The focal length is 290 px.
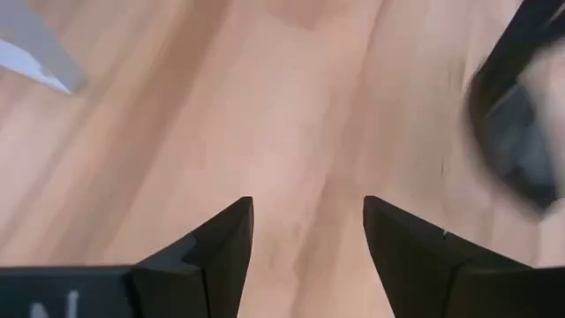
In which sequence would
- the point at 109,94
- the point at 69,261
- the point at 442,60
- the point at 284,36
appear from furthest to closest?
the point at 442,60
the point at 284,36
the point at 109,94
the point at 69,261

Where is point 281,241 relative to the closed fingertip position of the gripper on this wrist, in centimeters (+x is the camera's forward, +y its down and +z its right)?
(7.6, 3.2, -1.3)

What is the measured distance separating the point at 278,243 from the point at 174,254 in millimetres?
127

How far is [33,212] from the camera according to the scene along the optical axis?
15.7 cm

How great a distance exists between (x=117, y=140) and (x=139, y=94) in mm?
33

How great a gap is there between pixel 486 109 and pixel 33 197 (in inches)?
9.94

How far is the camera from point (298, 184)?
0.648ft

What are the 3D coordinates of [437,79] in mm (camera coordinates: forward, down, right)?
(249, -72, 134)

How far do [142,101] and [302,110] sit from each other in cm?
10.9

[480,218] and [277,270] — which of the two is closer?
[277,270]

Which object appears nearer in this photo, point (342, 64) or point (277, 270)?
point (277, 270)

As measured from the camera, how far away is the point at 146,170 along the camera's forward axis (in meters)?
0.176

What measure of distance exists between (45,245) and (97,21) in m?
0.144

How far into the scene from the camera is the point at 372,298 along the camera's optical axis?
0.191 metres

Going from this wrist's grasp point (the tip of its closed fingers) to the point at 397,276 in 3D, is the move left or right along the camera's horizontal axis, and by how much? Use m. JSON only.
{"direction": "right", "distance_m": 0.022}

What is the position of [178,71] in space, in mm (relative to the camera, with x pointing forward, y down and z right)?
(196, -62, -73)

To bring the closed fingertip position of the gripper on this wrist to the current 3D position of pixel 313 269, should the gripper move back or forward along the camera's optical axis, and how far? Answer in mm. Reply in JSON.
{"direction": "forward", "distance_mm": 77}

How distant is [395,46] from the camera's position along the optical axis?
0.247m

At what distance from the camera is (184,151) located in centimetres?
18.4

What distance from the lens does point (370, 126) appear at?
222mm

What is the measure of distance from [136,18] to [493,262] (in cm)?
23.5

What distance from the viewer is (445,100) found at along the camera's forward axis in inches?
9.69

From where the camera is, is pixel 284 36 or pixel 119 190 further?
pixel 284 36

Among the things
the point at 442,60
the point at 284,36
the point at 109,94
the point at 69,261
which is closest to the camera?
the point at 69,261

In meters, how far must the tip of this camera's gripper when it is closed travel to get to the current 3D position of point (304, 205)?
0.086

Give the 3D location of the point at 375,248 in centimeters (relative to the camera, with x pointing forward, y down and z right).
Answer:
(9.6, 2.9, 3.0)

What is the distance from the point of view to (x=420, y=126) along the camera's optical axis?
0.233 meters
